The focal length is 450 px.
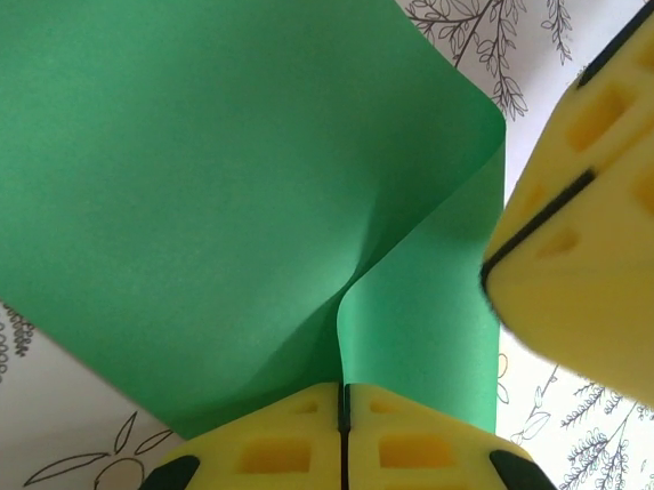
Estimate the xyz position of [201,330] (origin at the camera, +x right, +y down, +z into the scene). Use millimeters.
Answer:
(-23, 16, 84)

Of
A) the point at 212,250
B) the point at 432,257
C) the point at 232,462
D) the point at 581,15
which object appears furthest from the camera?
the point at 581,15

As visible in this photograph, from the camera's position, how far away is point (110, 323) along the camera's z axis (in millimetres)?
77

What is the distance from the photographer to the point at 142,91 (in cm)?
7.8

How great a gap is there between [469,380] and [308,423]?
0.053m

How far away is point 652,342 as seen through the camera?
0.045 metres

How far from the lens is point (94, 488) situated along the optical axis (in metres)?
0.076

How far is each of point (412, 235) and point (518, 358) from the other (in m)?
0.051

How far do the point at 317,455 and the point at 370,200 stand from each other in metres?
0.055

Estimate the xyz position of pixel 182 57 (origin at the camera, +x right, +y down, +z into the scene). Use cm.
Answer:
(-2.7, -3.4, 8.1)

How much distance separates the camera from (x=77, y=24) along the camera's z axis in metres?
0.074

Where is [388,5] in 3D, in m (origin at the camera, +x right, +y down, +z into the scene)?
(0.014, -0.055, 0.101)

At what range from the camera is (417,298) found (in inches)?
4.09

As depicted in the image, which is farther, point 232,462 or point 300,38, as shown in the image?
point 300,38

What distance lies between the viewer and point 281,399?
0.090 m

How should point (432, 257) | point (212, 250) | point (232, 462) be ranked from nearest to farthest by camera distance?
point (232, 462), point (212, 250), point (432, 257)

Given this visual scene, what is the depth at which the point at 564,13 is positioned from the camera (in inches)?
5.12

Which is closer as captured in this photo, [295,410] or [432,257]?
[295,410]

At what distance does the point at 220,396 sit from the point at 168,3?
7.3 cm

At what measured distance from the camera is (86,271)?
75 millimetres

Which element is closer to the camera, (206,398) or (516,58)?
(206,398)

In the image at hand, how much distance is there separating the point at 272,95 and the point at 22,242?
0.051 metres
